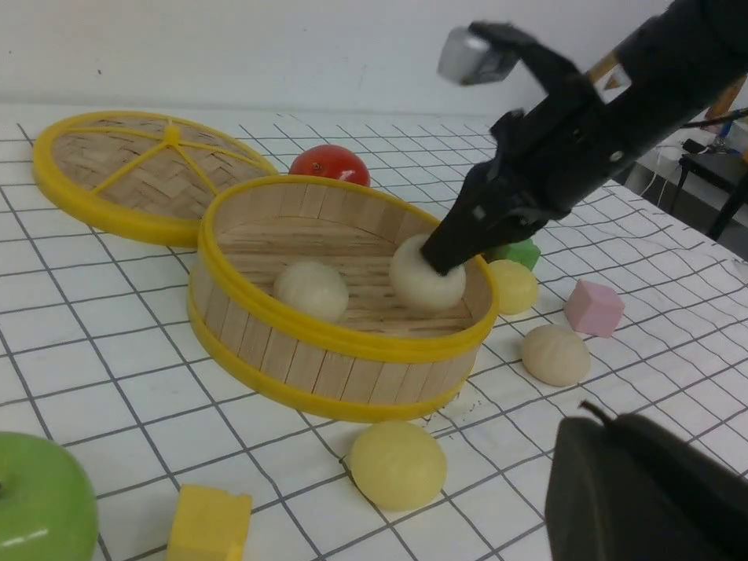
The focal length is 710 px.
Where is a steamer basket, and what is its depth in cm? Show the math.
Pixel: (373, 368)
Edge pixels: (198, 253), (478, 347)
Size in the image = √((478 - 198)² + (347 - 253)²) = 295 px
Actual size ≈ 19.5 cm
Depth = focal length × actual size / size in the image = 710 × 19.5 / 295 = 46.9 cm
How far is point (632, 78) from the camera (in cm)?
37.9
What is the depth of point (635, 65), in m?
0.378
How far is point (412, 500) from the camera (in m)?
0.395
